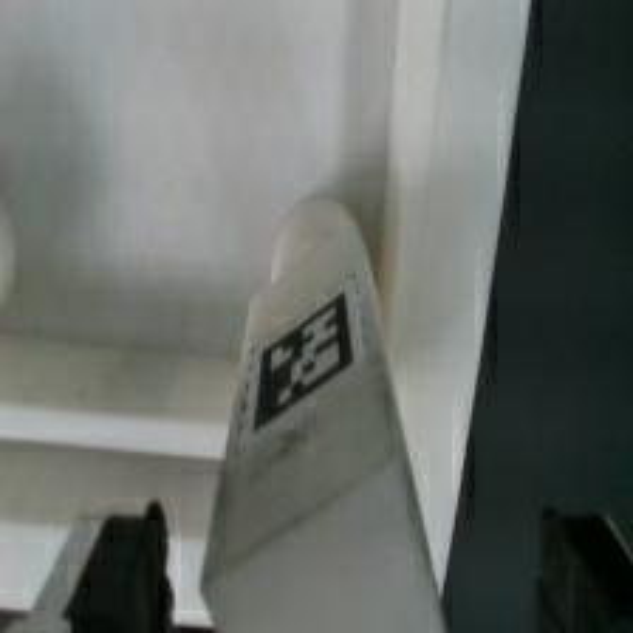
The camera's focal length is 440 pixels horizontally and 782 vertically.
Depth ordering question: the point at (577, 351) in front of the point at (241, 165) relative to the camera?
no
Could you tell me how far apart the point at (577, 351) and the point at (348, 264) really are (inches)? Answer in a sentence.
The distance from the point at (577, 351) to the point at (348, 264) is 4.2 inches.
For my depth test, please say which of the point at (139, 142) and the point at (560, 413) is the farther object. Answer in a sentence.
Ranking the point at (139, 142) and the point at (560, 413) by depth, the farther comes out as the point at (560, 413).
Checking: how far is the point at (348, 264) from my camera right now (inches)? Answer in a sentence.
Measured from the camera, the point at (348, 264) is 4.1 inches away.
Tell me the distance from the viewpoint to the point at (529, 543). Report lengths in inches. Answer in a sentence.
In camera coordinates, the point at (529, 543) has a depth of 7.1 inches.
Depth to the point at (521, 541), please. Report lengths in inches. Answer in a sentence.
From the look of it, the point at (521, 541) is 7.1 inches from the camera.
